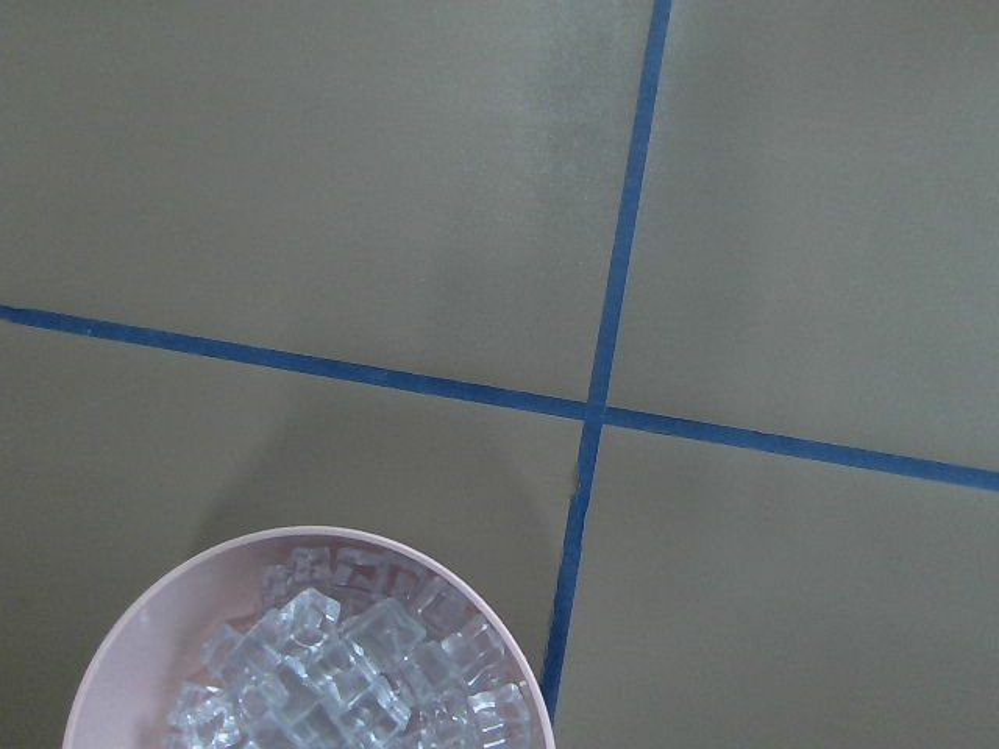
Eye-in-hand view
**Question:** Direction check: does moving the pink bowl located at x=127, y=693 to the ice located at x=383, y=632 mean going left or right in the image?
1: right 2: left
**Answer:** 1

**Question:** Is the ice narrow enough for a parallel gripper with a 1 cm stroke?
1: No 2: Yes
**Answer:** 1

